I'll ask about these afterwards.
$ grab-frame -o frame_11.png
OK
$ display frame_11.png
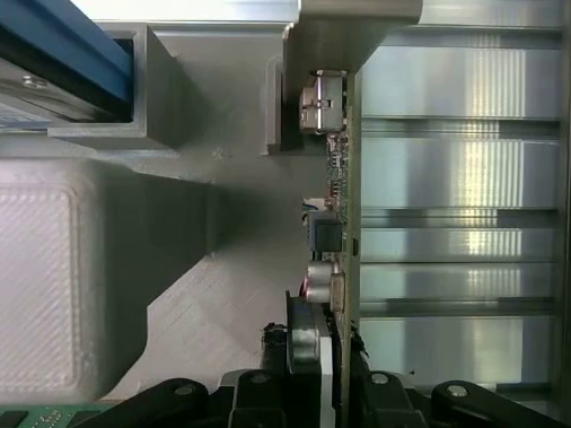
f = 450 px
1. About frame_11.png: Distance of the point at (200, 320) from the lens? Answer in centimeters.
19.1
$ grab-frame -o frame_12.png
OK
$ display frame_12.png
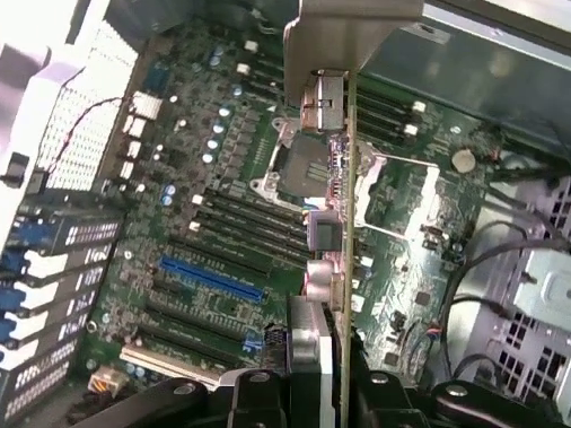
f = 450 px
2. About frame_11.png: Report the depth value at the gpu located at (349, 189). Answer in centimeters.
11.4
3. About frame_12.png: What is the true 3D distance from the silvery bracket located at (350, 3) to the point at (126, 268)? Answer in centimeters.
34.3
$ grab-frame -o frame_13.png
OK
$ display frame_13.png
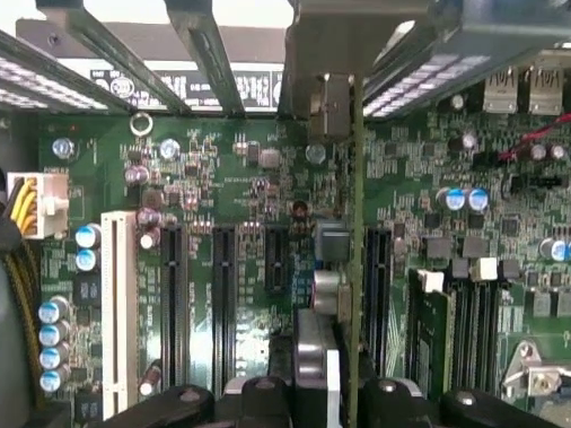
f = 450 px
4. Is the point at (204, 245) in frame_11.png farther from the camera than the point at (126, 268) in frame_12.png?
no
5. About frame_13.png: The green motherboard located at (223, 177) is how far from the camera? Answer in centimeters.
17.9
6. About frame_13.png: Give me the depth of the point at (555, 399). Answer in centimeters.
18.9
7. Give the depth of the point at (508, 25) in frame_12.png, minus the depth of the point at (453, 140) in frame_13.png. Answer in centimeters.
5.0
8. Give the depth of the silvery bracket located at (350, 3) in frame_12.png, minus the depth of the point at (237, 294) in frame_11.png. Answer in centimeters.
-10.5
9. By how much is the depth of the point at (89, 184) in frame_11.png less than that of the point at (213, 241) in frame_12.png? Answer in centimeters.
33.0
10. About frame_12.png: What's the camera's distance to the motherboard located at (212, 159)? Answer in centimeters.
37.6
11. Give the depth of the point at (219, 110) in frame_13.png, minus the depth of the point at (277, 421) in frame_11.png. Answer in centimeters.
8.4
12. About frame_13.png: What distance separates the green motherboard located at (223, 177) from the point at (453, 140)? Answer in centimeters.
9.5
